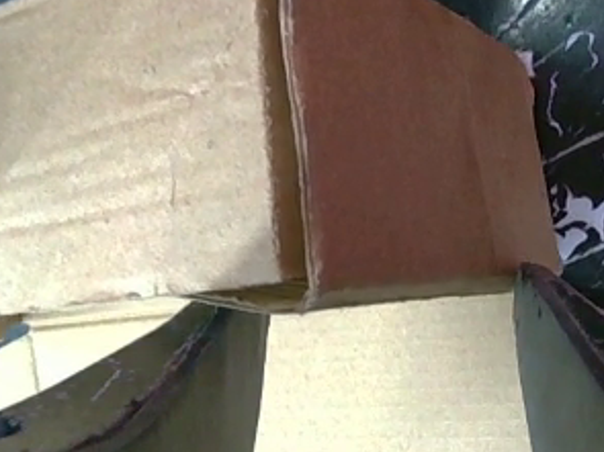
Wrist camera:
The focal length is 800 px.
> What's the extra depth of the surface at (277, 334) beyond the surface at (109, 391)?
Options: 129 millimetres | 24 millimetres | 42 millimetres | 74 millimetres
129 millimetres
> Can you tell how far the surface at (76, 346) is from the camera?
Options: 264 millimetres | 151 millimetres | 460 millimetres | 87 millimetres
264 millimetres
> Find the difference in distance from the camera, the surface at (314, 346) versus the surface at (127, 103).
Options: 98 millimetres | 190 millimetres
98 millimetres
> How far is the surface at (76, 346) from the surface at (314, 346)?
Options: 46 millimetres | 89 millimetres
89 millimetres
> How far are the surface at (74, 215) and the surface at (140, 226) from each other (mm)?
14 millimetres
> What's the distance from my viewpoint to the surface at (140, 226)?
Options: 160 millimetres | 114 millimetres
114 millimetres
